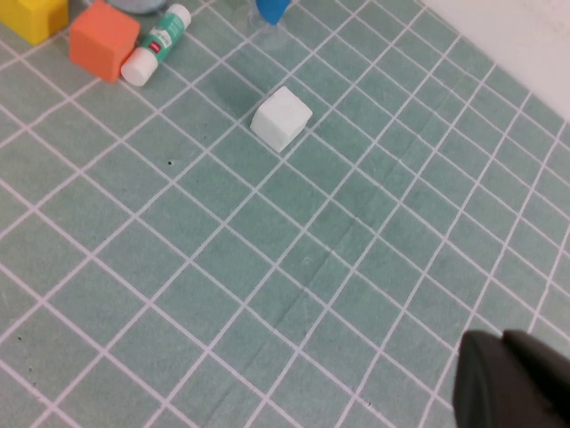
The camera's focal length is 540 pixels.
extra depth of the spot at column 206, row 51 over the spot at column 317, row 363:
9.3 cm
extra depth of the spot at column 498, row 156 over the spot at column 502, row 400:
45.9 cm
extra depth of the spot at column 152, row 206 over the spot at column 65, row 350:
6.1 cm
